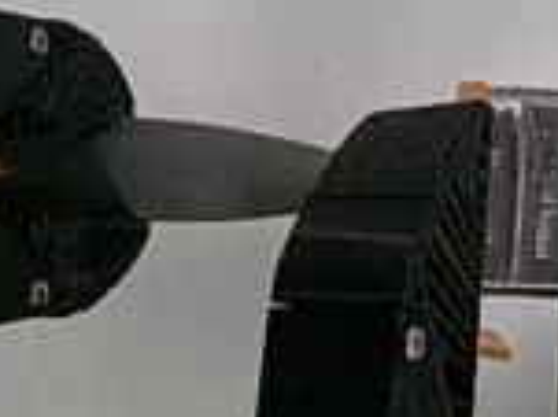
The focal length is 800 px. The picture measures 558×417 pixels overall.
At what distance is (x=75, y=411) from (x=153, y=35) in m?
0.159

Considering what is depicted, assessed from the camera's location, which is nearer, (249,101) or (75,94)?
(75,94)

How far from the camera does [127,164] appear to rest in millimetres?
181

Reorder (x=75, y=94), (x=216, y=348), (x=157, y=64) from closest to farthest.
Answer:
1. (x=75, y=94)
2. (x=157, y=64)
3. (x=216, y=348)

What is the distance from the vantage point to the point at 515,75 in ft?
1.274

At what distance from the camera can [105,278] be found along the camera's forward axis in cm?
18.3

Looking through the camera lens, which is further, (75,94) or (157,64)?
(157,64)

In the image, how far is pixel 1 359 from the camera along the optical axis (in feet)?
1.105

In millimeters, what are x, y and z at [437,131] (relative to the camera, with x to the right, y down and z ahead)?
(29, -14, 140)

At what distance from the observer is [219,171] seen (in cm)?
18.1

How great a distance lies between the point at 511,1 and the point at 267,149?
24.5 centimetres

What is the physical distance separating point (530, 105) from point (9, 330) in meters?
0.240

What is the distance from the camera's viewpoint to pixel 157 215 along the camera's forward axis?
0.606 ft

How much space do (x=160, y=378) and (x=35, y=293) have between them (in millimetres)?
198

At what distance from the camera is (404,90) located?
0.370m

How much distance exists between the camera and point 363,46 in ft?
1.178

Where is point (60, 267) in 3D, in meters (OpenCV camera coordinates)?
(-0.044, 0.012, 0.174)

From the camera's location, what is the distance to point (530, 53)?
388 mm

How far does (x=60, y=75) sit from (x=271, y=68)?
183mm

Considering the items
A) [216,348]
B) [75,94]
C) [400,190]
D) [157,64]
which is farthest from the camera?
[216,348]

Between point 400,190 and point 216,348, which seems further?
point 216,348

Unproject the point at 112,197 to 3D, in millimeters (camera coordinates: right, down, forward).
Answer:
(-35, -3, 180)

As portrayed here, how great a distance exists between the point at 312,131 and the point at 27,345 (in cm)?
14.6
